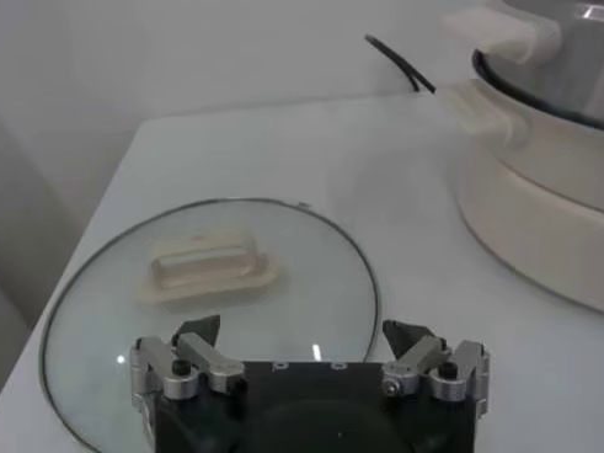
between point (222, 184) and point (475, 277) which is further from camera
Reply in plain English. When point (222, 184) and point (475, 277) are compared by camera distance, the farther is point (222, 184).
What's the spatial distance between point (529, 260) and point (222, 184)? Use inches. Reply in plain English. As the crow flies, point (529, 260) to point (222, 184) is 13.3 in.
distance point (229, 428) and point (496, 344)
Use inches. Reply in plain English. Between point (229, 428) and point (496, 344), the distance is 10.2 in.
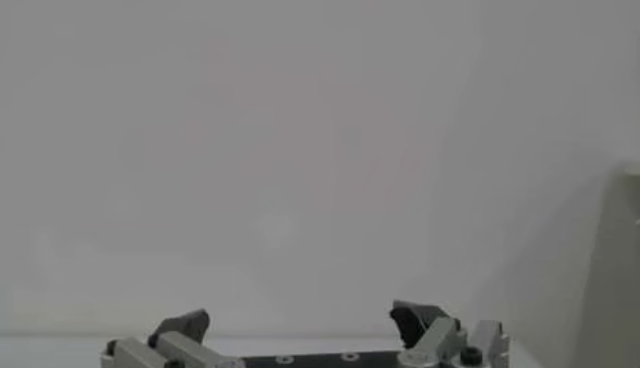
What's the spatial distance between point (557, 29) and point (562, 23)? Use inches. Reply in plain English. As the crow flies, point (557, 29) to point (562, 23) is 0.3 in.
distance point (484, 248) and point (385, 54)
Use inches. Reply in plain English. Between point (484, 248) and point (385, 54), the distance is 10.2 in.
